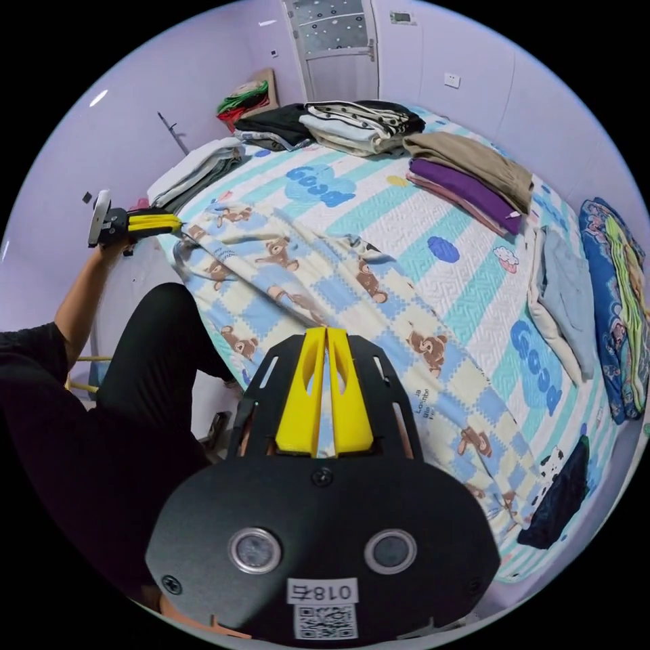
Operator: Tell me the distance between the surface at <429, 334> and the surface at <394, 198>.
a) 16.3 cm b) 35.8 cm c) 78.6 cm d) 7.4 cm
Robot: b) 35.8 cm
Operator: how far away is the surface at <275, 175> from the camera in this shot
a) 46.5 cm b) 75.1 cm
Robot: a) 46.5 cm
Operator: What's the distance from my viewpoint to the surface at <429, 334>?
a) 142.7 cm b) 84.9 cm c) 30.0 cm d) 50.5 cm
Robot: c) 30.0 cm
Operator: How far is the surface at <212, 312> from where the picture was taken?
a) 35.1 cm b) 22.6 cm
Robot: a) 35.1 cm
